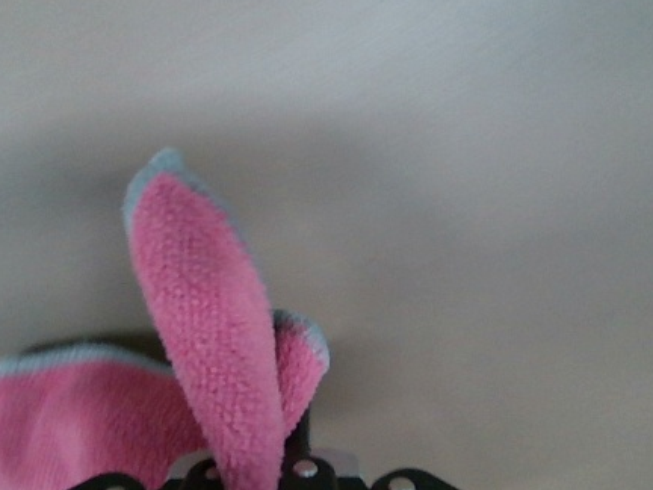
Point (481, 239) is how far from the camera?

about 20.9 centimetres

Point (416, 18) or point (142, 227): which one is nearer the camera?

point (142, 227)

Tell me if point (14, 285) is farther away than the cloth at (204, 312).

yes

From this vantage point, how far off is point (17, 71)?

about 18.3 centimetres

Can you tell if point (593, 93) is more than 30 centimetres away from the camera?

no

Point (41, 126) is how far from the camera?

about 18.8 centimetres

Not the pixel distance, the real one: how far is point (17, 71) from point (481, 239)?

about 16.6 centimetres

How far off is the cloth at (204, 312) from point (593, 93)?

about 15.5 centimetres

